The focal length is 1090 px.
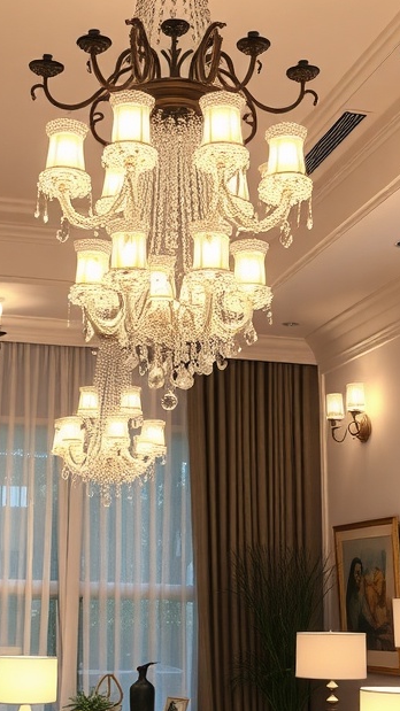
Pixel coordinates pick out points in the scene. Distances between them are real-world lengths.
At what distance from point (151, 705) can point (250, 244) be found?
4245 mm

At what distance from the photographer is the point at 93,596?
7.25 meters

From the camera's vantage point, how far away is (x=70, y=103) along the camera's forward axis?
16.6 feet

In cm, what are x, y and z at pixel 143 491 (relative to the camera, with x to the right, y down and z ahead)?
(-39, 93, 747)

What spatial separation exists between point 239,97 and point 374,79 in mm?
1947

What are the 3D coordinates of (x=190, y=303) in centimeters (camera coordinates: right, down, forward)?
(-3, -16, 346)

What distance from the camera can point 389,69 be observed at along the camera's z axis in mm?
4647

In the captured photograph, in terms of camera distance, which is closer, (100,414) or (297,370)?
(100,414)

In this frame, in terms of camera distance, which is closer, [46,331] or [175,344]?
[175,344]

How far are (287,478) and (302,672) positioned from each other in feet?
6.38

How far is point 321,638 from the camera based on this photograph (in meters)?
5.92

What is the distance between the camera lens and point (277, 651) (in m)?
7.17

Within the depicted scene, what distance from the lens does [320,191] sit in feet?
19.3

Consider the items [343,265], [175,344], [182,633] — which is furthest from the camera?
[182,633]

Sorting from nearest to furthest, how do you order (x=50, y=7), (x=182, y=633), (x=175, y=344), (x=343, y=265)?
(x=175, y=344) < (x=50, y=7) < (x=343, y=265) < (x=182, y=633)

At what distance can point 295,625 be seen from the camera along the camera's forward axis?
7204 mm

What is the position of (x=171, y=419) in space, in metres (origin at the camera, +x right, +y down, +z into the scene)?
(-0.20, 0.45, 7.69)

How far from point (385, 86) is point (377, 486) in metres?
2.83

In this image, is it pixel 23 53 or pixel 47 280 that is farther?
pixel 47 280

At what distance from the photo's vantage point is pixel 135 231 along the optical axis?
10.8ft

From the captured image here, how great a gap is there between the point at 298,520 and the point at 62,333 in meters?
2.09

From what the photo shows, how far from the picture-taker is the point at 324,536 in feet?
25.0

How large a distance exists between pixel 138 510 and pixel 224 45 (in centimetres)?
371
